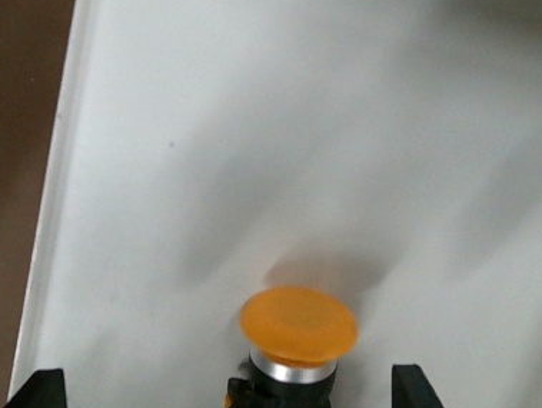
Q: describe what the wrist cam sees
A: A mushroom-shaped push button with an orange cap, silver collar and black base sits on a white surface between two dark gripper tips, with a brown strip along the left edge.
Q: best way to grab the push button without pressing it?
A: grip the sides of its body, don't push down on the cap
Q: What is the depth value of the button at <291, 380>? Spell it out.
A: nineteen centimetres
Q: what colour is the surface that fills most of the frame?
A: white or pale grey
